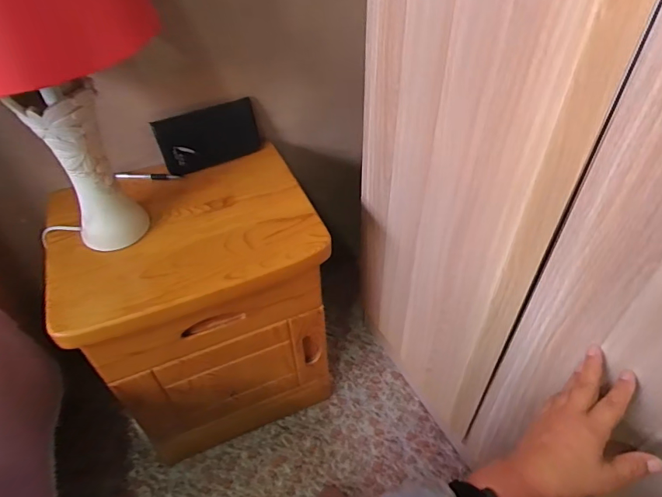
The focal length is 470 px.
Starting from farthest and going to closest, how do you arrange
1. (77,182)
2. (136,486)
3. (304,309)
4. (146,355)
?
(136,486), (304,309), (146,355), (77,182)

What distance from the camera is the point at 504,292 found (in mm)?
607

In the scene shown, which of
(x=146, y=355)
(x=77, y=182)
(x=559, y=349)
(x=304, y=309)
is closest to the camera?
(x=559, y=349)

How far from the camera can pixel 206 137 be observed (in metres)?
0.825

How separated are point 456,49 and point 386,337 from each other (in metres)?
0.657

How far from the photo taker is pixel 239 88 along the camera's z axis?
0.917m

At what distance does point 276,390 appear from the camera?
3.006ft

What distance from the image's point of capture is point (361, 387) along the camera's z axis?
105.7 cm

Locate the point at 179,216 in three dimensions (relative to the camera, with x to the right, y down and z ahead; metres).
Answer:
(-0.240, -0.051, 0.742)

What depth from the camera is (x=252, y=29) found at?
34.14 inches

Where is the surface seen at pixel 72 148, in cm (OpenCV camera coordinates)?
(-32.9, -12.7, 59.7)

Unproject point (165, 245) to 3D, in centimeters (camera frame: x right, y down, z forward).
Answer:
(-25.3, -0.5, 71.6)

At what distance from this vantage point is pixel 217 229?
731mm

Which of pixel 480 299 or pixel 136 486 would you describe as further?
pixel 136 486

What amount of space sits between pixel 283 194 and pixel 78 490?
726 mm

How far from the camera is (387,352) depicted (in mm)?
1091

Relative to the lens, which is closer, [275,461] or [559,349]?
[559,349]

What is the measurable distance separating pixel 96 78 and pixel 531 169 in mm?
549

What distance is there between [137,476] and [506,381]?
729 millimetres

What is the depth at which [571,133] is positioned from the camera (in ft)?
1.434

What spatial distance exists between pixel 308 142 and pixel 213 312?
0.502m

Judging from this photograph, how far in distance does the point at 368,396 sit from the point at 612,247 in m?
0.712

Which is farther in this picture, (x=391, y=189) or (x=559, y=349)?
(x=391, y=189)
